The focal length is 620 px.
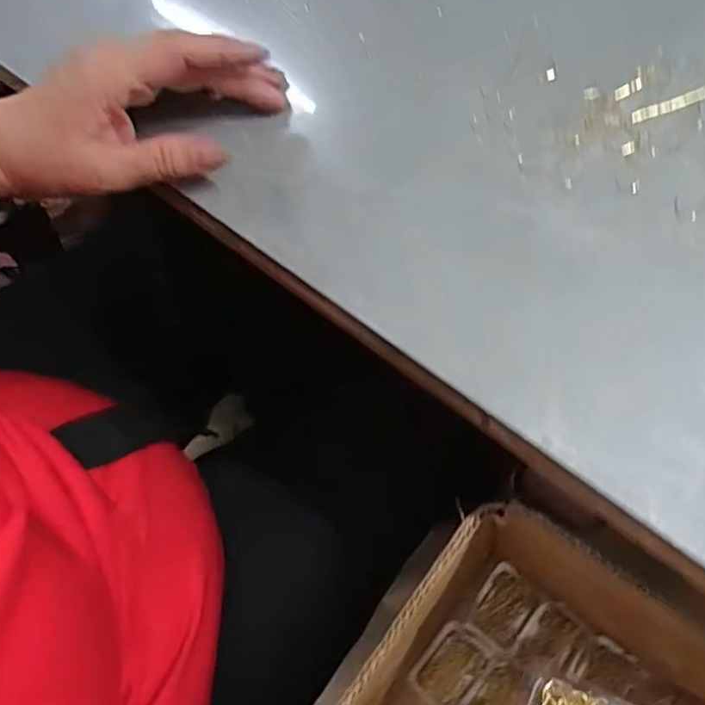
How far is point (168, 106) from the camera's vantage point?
381 mm

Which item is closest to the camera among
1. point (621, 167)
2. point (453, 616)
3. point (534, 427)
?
point (534, 427)

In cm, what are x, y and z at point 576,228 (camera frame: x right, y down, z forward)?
(12.0, -6.5, 31.2)

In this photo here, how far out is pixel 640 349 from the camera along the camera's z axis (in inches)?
11.16

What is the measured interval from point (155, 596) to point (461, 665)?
0.476 metres

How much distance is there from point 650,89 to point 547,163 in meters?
0.075

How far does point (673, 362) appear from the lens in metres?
0.278

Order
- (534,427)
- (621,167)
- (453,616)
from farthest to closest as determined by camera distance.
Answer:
(453,616), (621,167), (534,427)

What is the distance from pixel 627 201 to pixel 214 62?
221mm

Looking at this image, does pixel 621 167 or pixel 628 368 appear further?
pixel 621 167

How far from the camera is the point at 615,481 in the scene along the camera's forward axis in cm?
25.8

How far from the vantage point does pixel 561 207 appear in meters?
0.317

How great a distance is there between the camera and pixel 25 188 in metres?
0.361

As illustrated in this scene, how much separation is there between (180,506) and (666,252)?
333mm

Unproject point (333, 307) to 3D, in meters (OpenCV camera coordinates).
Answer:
(-0.006, -0.022, 0.327)

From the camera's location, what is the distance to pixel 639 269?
0.298 m

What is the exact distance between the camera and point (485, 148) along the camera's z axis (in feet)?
1.144

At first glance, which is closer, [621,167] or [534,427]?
[534,427]

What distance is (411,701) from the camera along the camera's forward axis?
2.350 ft

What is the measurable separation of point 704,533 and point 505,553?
1.681 ft

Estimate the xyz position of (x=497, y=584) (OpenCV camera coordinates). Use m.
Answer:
(0.182, 0.286, 0.721)

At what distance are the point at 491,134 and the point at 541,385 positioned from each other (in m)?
0.151

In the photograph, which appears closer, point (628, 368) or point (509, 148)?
point (628, 368)
